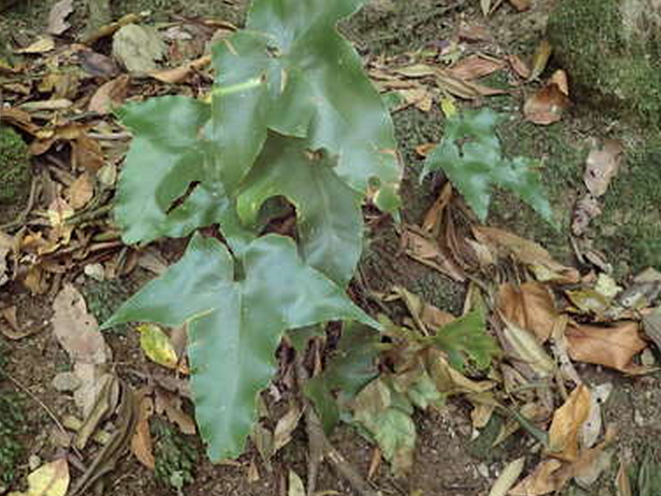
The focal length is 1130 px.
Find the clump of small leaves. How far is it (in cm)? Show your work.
Pixel: (484, 164)
Opposite edges: (443, 131), (552, 220)
Size in the image = √((552 - 443)² + (220 - 131)²) = 141 px
Actual size ≈ 12.3 cm
Distance from the camera = focal length × actual size / size in the image = 1130 × 12.3 / 141 = 98.6 cm
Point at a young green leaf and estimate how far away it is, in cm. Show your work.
Pixel: (238, 326)
Opposite edges: (210, 456), (280, 238)
Size in the image = √((280 - 210)² + (456 - 238)²) = 229 px
Actual size ≈ 15.7 cm
Distance from the camera = focal length × actual size / size in the image = 1130 × 15.7 / 229 = 77.5 cm
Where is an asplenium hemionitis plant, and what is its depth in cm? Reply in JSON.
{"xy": [252, 164], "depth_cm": 78.5}
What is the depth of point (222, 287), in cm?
78.9
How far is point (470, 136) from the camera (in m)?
0.999
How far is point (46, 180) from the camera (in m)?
0.969
